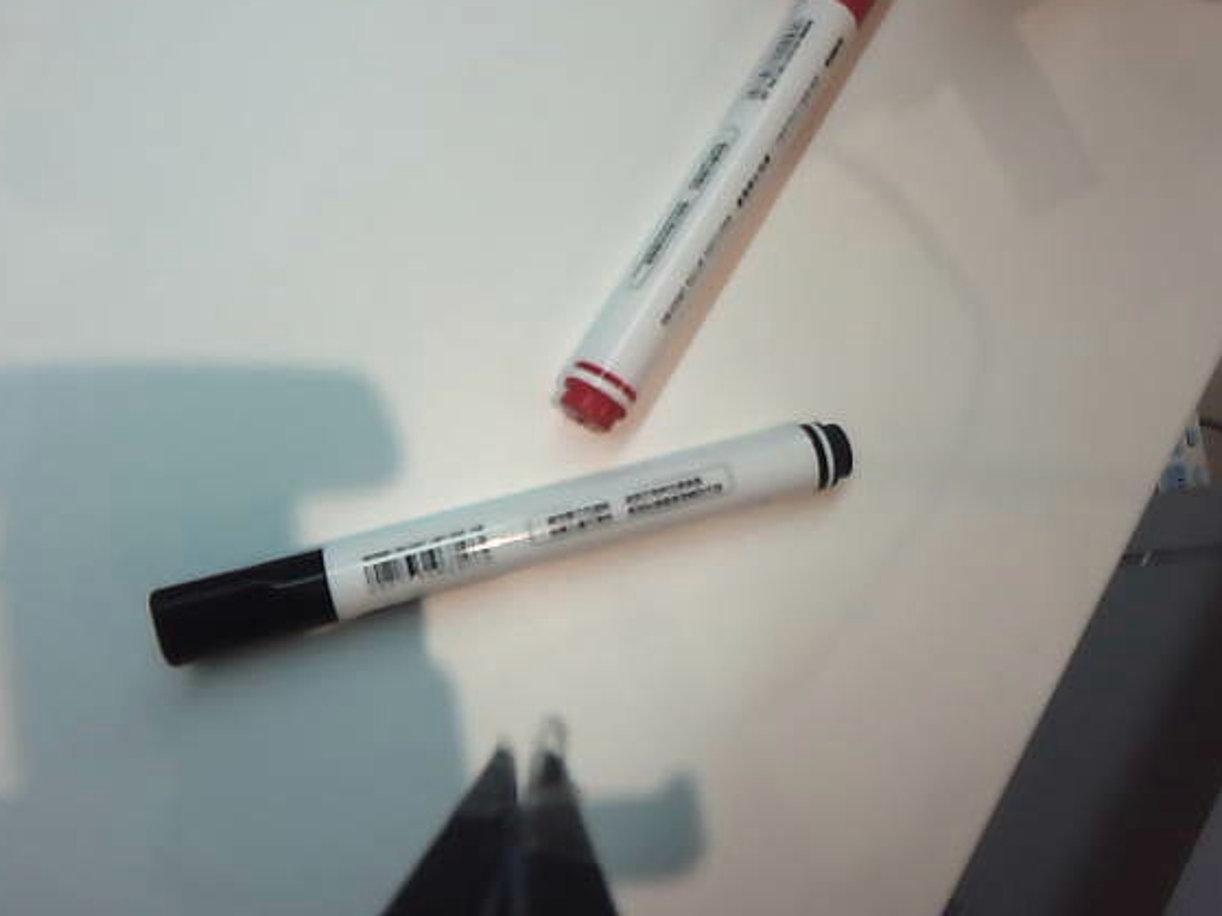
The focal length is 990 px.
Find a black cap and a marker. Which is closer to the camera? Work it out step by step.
Black cap: pixel (210, 615), depth ≈ 18.4 cm
Marker: pixel (604, 379), depth ≈ 20.5 cm
Comparison: 18.4 < 20.5
Answer: black cap
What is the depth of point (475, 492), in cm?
21.0
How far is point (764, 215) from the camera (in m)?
0.233
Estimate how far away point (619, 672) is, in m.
0.212
